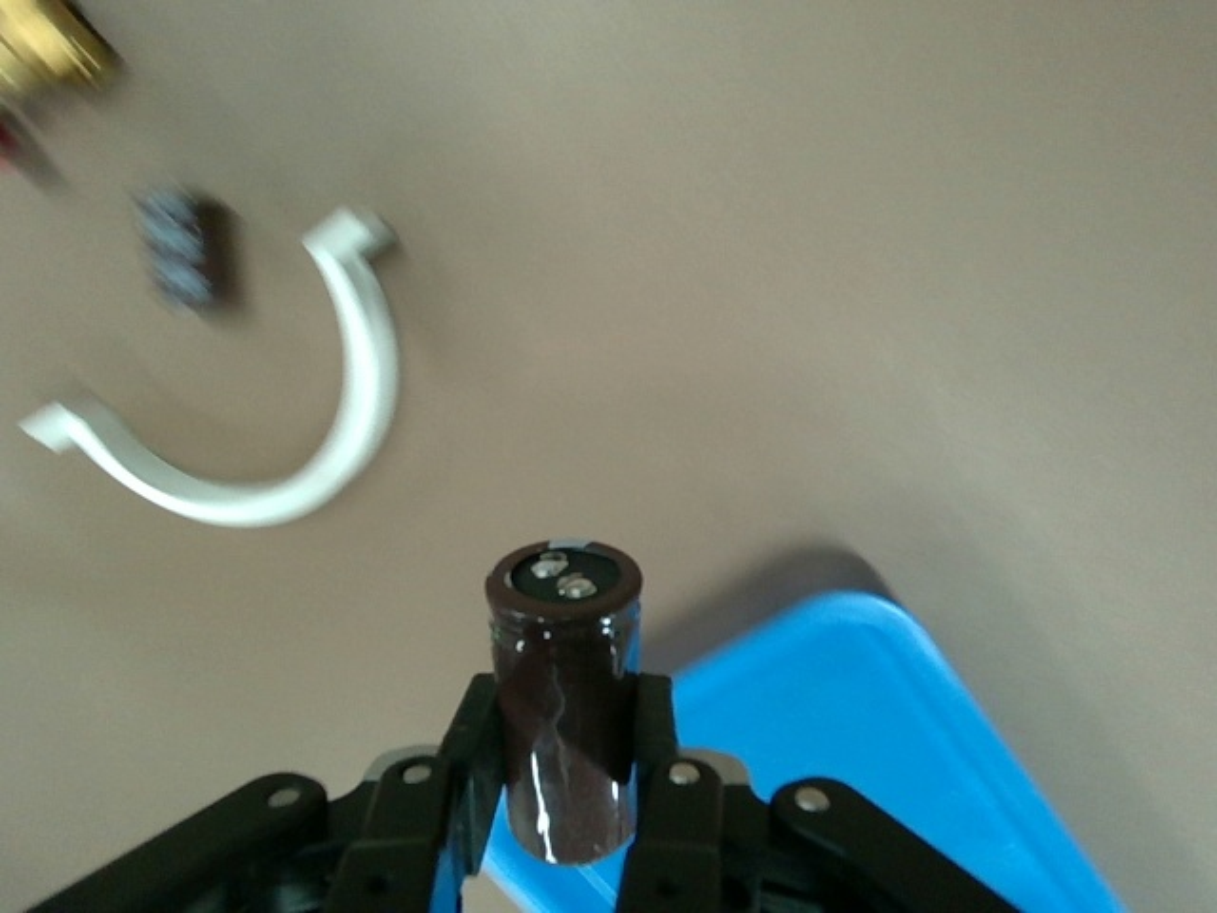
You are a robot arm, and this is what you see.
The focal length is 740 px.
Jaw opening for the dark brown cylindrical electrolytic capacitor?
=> Something like 2.6 cm.
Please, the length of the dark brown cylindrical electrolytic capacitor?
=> Looks like 6.5 cm.
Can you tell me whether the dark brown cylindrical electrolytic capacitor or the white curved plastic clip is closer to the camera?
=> The closer one is the dark brown cylindrical electrolytic capacitor.
